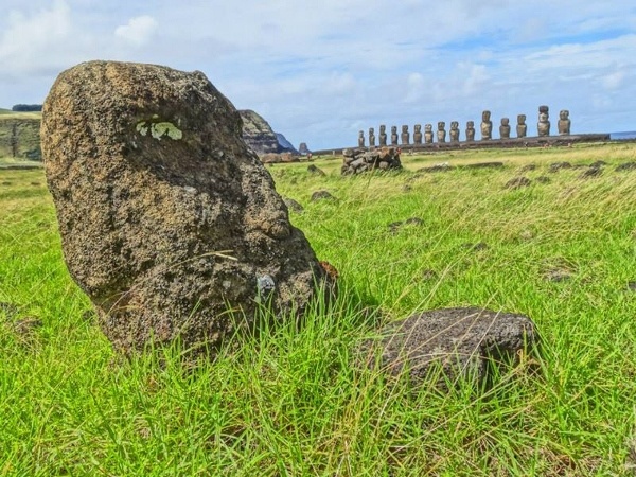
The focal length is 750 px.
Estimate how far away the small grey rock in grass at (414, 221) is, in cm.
903.9
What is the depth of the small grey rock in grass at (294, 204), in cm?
1192.2
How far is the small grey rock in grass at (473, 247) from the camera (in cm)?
717.2
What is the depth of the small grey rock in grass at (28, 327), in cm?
479.7
